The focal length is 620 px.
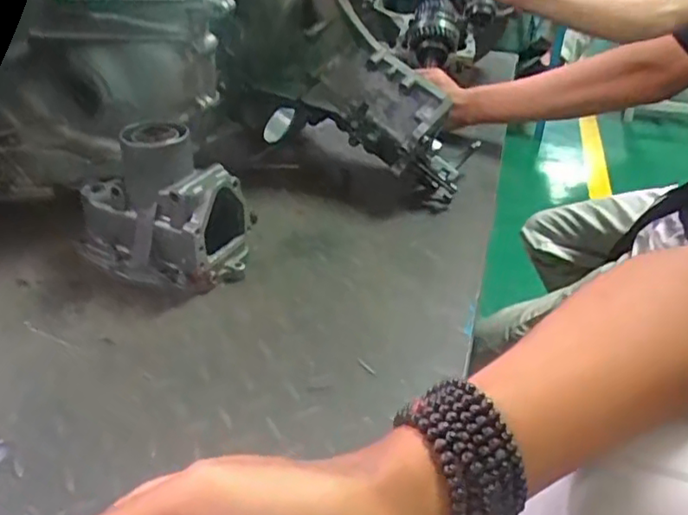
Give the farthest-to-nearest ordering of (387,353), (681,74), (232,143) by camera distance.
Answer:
(232,143) → (681,74) → (387,353)

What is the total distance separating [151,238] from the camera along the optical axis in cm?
57.9

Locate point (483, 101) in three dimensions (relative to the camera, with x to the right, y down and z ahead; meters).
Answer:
(0.186, -0.208, 0.823)

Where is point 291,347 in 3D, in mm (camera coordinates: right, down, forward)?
(-45, 78, 529)

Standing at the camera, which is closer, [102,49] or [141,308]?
[141,308]

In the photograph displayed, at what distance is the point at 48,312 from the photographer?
0.563 m

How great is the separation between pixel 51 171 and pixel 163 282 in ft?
0.771

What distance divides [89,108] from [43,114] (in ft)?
0.175

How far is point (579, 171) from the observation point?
1881 mm

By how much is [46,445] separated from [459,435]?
1.064 feet

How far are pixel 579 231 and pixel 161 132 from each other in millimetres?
807

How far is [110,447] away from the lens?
43.7 centimetres

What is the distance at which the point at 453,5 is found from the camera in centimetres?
86.3

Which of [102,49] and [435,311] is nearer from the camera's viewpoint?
[435,311]

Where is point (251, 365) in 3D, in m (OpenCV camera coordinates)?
(-0.076, 0.089, 0.509)

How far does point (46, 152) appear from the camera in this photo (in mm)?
696

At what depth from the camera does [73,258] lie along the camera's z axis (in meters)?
0.620

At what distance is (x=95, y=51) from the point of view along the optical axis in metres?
0.634

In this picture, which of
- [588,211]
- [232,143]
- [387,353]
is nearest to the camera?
[387,353]

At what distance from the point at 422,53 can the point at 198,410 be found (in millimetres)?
645

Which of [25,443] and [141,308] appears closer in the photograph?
[25,443]

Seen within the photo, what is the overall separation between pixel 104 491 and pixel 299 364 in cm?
17.3

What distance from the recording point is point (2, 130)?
68.1 cm
